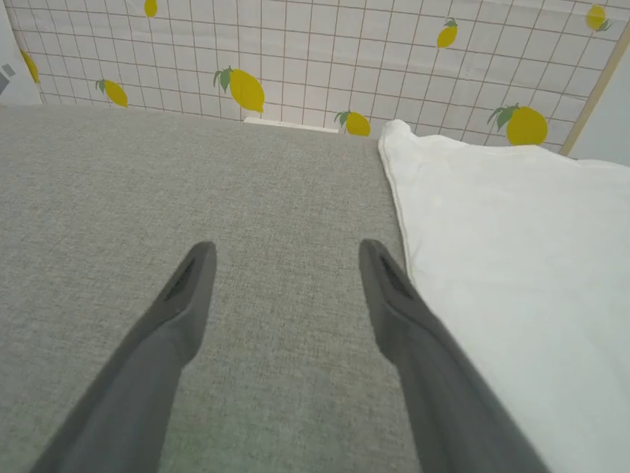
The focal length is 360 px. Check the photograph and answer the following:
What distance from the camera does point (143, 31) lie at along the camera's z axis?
0.684 meters

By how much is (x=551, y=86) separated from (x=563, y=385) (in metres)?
0.685

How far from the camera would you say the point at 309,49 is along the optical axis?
0.672 metres

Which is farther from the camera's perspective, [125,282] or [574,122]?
[574,122]

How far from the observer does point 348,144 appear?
28.2cm

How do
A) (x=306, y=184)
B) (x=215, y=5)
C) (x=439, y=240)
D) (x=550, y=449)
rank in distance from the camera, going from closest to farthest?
(x=550, y=449) → (x=439, y=240) → (x=306, y=184) → (x=215, y=5)

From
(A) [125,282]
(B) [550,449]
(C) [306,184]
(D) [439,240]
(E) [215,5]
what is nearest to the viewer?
(B) [550,449]

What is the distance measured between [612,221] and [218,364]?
0.788 feet

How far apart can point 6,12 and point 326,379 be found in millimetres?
1012

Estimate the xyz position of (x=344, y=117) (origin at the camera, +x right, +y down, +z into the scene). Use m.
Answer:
(0.058, -0.242, 0.747)

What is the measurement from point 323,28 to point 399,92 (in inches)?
7.20

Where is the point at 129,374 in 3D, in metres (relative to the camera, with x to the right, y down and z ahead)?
(-0.034, 0.025, 0.065)

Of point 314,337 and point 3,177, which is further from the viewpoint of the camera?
point 3,177

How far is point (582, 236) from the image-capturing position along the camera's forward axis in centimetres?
21.5

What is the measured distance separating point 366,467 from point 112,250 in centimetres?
14.1

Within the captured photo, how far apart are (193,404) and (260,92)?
714 mm

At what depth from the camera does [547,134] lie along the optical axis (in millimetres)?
713

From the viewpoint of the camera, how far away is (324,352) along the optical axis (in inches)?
5.47

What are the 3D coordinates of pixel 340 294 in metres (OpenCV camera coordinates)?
(0.010, 0.025, 0.161)

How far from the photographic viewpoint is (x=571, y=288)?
0.588 ft

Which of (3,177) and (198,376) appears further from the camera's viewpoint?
(3,177)

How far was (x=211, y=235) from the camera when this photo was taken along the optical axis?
7.17 inches

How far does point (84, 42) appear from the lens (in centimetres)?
71.0
